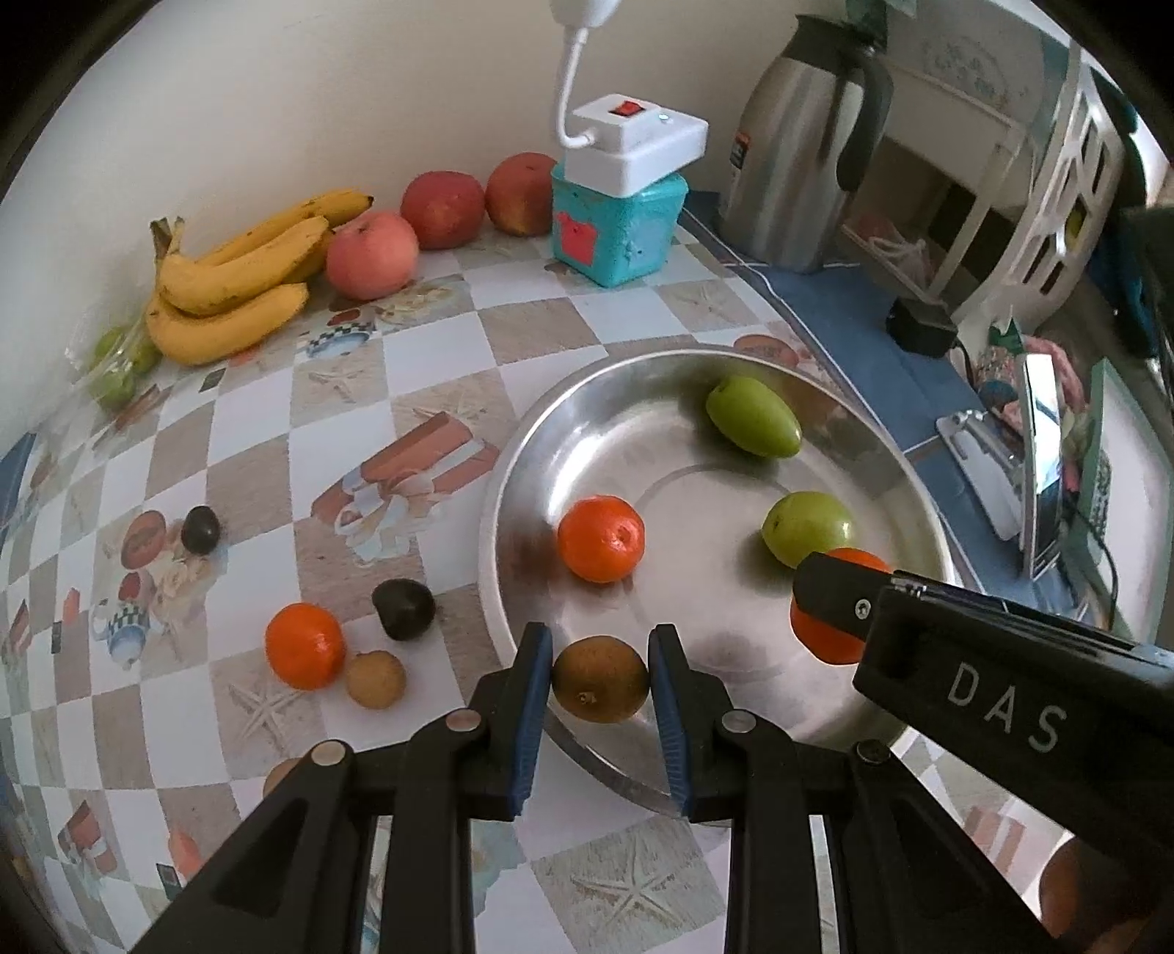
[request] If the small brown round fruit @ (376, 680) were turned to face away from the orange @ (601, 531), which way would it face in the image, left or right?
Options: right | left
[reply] left
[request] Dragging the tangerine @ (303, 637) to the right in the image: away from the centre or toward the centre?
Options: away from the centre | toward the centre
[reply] toward the centre
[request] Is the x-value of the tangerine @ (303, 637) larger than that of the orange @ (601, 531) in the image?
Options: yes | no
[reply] no
